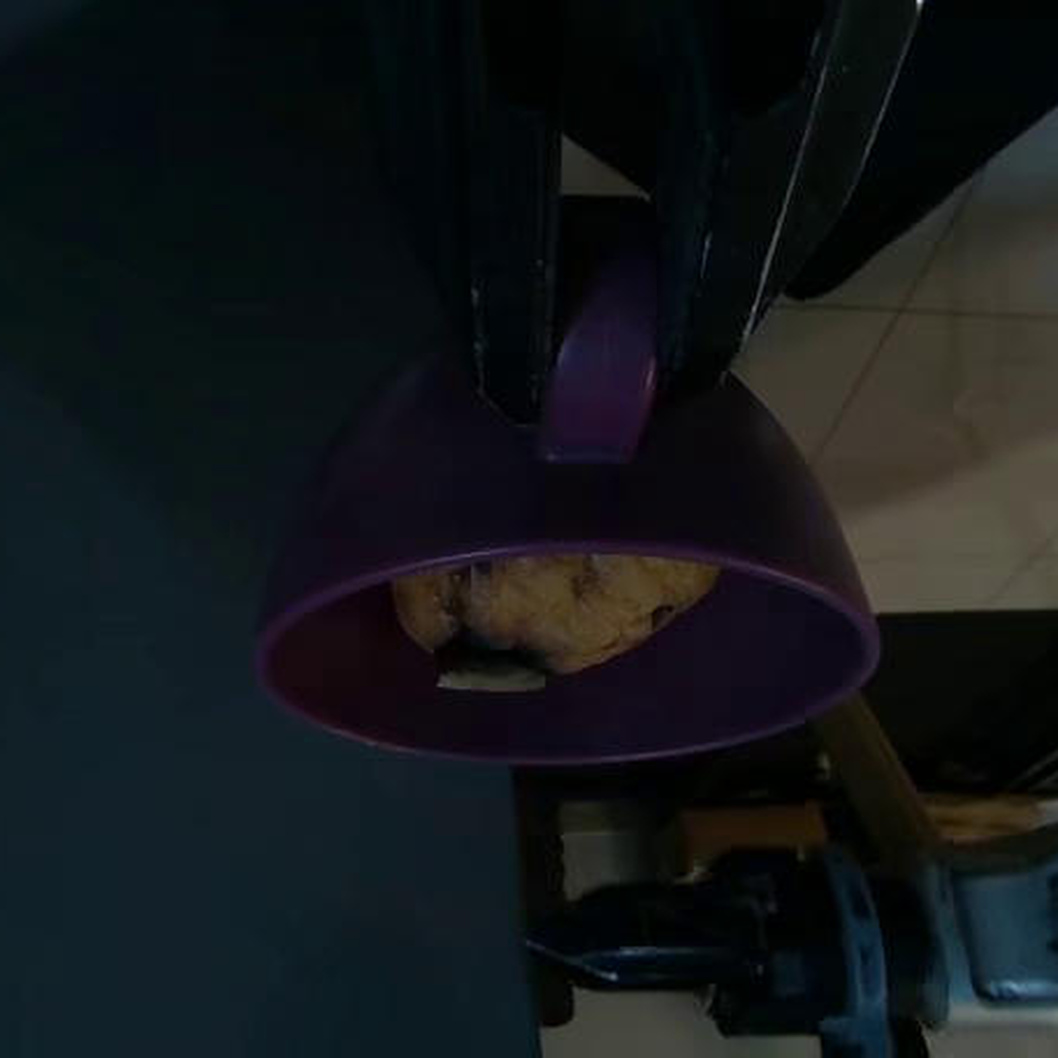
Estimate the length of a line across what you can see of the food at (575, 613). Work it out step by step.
Real size ~ 5.3 cm
Endpoints: (415, 641), (706, 592)
Size in pixels = sqrt((706 - 415)**2 + (641 - 592)**2) = 295 px
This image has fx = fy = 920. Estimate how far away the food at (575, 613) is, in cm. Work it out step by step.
Distance = focal length * real size / size in pixels = 920 * 5.3 / 295 = 16.5 cm
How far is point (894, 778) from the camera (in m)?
0.876
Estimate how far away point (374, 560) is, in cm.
10.0
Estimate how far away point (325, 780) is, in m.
0.342
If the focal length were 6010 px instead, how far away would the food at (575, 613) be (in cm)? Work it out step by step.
Distance = focal length * real size / size in pixels = 6010 * 5.3 / 295 = 108.0 cm
